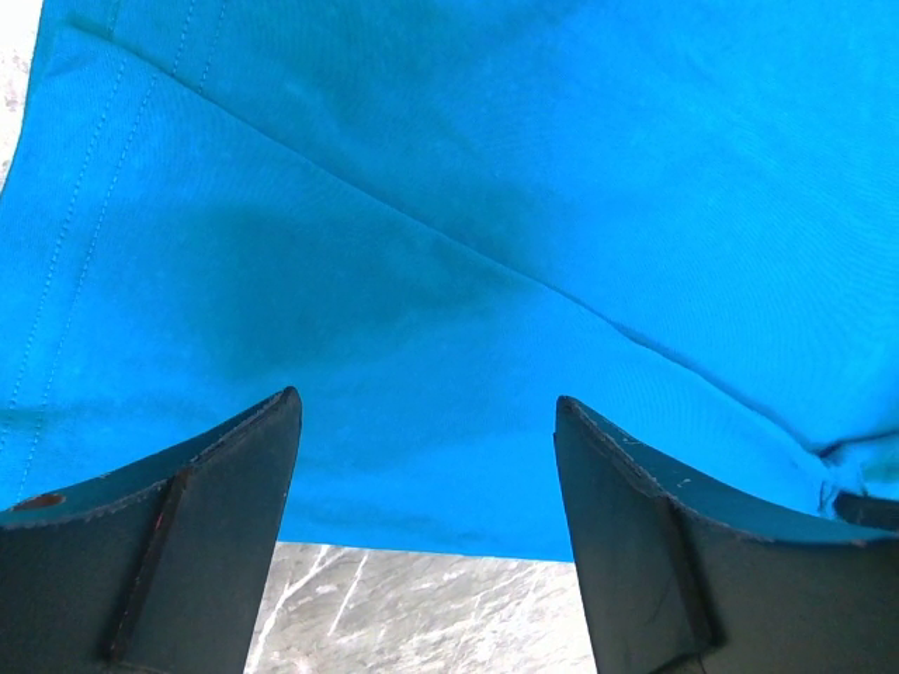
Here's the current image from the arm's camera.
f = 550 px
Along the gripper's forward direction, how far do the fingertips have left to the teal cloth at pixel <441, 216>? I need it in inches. approx. 2.5 in
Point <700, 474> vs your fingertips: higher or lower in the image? lower
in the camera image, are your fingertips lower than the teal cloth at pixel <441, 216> yes
